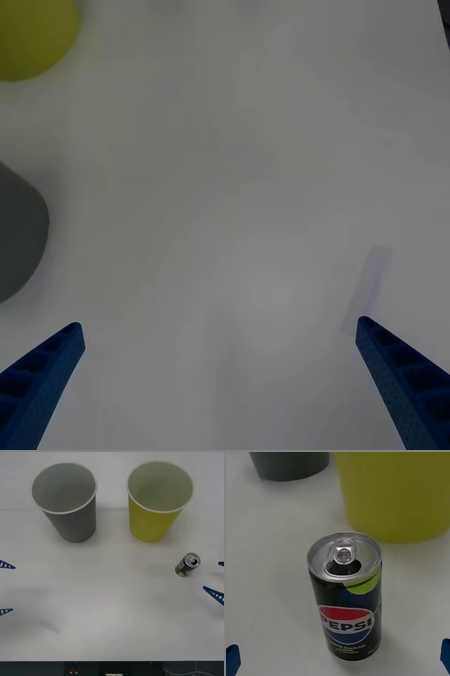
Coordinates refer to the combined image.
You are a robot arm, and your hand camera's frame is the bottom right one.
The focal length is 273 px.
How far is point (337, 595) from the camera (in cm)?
17.8
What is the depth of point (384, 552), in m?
0.35
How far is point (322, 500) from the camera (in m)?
0.46
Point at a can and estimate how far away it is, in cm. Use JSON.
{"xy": [345, 595], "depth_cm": 17.8}
